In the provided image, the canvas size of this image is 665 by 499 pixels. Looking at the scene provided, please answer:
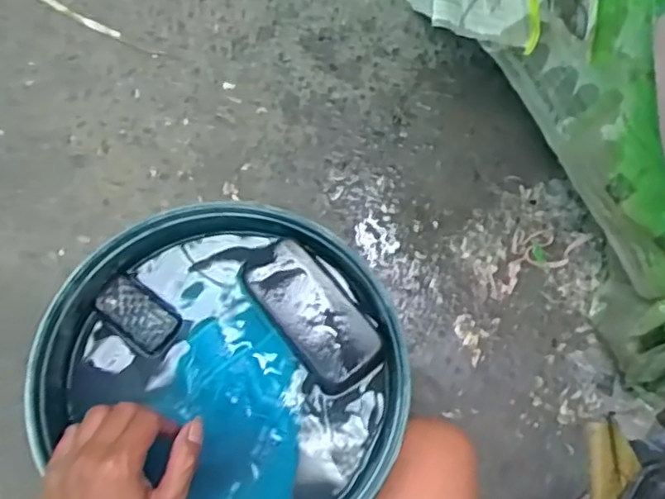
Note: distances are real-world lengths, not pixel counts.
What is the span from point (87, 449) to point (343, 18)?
74.6 centimetres

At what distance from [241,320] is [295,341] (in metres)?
0.057

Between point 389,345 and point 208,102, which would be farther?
point 208,102

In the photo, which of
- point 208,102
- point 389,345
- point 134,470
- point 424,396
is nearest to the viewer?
point 134,470

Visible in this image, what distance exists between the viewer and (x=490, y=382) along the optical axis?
0.860 metres

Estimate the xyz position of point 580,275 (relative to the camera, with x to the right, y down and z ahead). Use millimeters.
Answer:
(342, 36, 904)

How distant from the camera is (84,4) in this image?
41.44 inches

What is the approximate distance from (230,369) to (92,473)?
154 mm

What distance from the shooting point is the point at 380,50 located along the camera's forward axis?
38.78 inches

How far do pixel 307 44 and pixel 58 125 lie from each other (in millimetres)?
380

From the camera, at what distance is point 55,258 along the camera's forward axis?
872 mm

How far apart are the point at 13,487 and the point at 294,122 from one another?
0.603 m

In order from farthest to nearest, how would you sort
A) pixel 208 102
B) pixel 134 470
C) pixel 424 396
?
pixel 208 102 → pixel 424 396 → pixel 134 470

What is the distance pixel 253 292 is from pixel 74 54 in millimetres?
582

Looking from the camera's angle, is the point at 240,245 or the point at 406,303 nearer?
the point at 240,245

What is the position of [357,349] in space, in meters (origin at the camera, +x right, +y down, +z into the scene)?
(0.022, 0.087, 0.569)

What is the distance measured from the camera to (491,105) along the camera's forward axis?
963 mm

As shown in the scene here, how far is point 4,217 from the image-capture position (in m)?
0.882

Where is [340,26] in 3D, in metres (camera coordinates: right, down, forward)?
(0.012, -0.339, 0.992)

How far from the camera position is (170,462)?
491mm

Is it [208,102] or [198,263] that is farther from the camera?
[208,102]

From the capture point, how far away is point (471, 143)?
0.954 meters

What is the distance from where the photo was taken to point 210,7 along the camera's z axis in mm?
990
